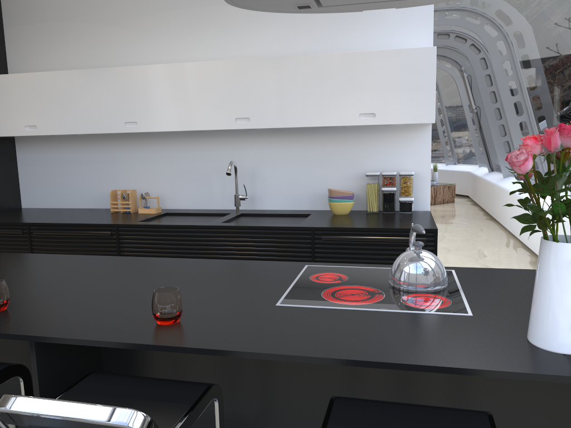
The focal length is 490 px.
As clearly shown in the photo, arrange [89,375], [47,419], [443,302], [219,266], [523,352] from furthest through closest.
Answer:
[219,266] → [443,302] → [89,375] → [523,352] → [47,419]

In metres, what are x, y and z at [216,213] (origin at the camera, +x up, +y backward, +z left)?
(0.00, -4.02, 0.56)

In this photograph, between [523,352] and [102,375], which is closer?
[523,352]

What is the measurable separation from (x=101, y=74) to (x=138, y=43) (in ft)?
1.56

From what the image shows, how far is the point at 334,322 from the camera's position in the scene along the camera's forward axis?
1529 mm

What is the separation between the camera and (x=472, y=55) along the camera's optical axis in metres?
8.48

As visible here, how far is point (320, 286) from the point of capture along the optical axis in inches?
75.2

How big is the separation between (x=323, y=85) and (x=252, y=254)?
132 cm

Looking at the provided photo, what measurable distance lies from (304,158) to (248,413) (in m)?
2.59

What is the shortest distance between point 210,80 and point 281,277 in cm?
220

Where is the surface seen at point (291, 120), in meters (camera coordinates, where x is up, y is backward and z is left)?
(0.70, -3.66, -0.04)

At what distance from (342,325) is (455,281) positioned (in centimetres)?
66

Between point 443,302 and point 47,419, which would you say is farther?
point 443,302

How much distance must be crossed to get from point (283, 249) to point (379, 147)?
3.94 feet

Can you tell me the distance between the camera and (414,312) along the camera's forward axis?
1.60m

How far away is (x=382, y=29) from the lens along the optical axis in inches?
148

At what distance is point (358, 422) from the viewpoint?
46.7 inches

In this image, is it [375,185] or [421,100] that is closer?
[421,100]

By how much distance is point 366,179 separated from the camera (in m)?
3.78

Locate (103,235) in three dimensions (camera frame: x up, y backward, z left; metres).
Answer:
(-0.16, -3.63, 1.34)

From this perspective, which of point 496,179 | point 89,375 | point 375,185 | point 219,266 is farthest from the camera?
point 496,179

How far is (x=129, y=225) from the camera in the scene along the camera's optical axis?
3557mm

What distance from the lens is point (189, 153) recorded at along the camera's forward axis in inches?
167
